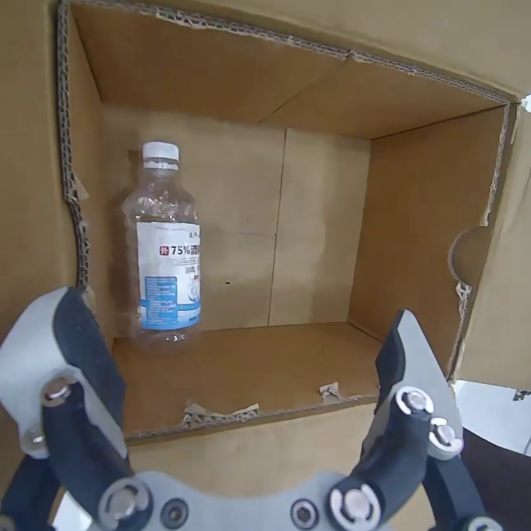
* **distance camera to the cardboard box near column 306, row 87:** 0.21 m
* **true length of the blue-and-white label near column 166, row 246:** 0.09 m
* **length (the bottle near column 161, row 214):** 0.18 m
